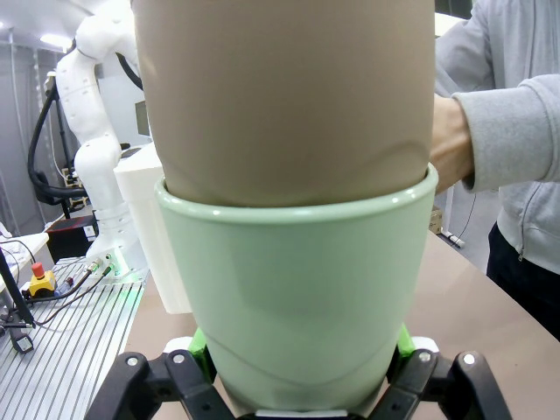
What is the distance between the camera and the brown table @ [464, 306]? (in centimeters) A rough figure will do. ~42 cm
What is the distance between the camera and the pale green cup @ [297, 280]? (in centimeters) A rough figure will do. ~6 cm
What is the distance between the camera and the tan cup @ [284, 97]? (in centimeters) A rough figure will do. ~5 cm
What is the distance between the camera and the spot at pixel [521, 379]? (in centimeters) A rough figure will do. ~27 cm
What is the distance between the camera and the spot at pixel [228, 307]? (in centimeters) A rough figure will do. ~7 cm
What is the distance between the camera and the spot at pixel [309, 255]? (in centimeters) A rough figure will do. ~6 cm
